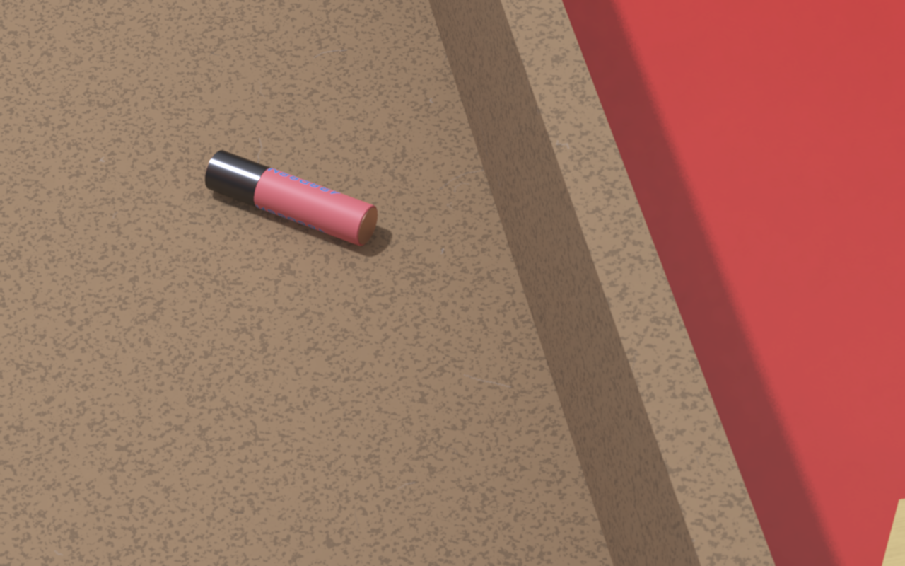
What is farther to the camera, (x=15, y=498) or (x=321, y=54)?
(x=321, y=54)

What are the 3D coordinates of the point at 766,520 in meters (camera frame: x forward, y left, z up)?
(0.641, -0.071, -0.053)

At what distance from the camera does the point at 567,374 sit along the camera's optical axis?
2.120 feet

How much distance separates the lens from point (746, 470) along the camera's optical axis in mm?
651

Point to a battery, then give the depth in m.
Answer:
(291,197), 0.698 m

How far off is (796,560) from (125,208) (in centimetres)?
19.3

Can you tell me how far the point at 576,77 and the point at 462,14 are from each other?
84 millimetres

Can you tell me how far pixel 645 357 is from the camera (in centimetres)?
57.4

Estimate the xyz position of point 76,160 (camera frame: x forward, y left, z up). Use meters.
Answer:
(0.721, 0.095, 0.031)

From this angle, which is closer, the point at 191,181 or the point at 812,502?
the point at 812,502

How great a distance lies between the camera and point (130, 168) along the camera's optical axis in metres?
0.719

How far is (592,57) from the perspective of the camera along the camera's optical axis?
2.461ft

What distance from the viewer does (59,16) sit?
760mm

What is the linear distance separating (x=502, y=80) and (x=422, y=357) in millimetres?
68

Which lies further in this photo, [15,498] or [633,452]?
[15,498]

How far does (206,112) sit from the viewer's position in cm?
73.3

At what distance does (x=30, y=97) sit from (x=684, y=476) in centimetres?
25.7

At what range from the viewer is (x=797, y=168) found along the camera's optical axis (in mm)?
720
